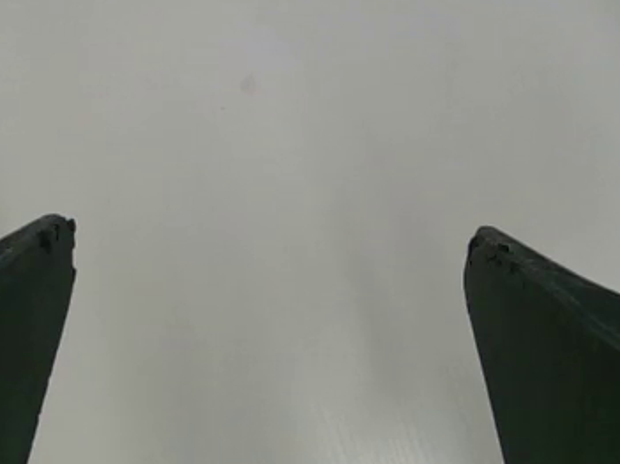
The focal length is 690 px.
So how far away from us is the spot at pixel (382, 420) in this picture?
It's roughly 35.4 cm from the lens.
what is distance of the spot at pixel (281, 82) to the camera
It's 40.5 cm away.
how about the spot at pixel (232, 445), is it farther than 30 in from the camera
no
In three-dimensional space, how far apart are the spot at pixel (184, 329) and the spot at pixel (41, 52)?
21.9 cm or so.
